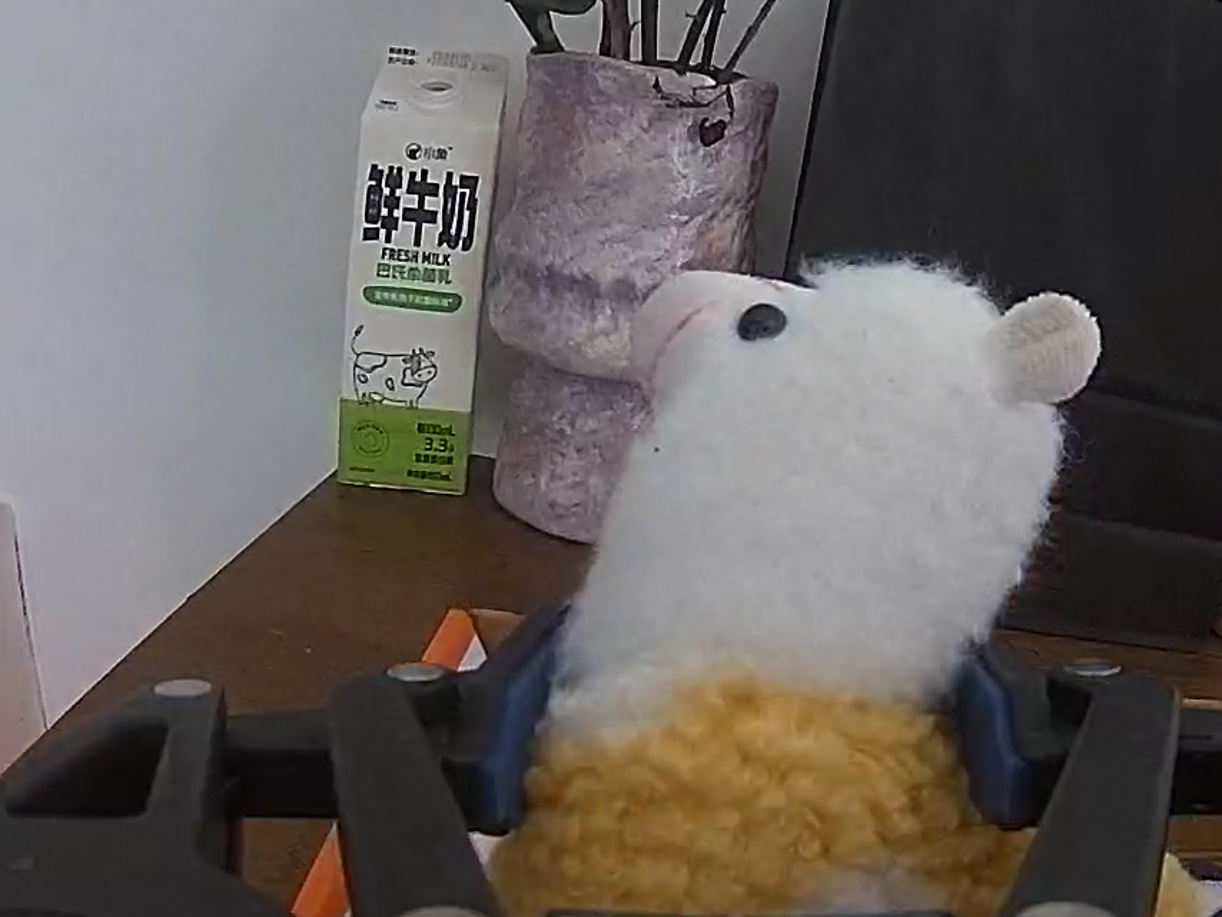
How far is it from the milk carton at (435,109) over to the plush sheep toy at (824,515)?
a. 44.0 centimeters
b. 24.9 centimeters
a
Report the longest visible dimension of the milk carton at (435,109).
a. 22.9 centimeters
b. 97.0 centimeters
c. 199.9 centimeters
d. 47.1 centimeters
a
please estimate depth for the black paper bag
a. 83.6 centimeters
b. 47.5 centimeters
b
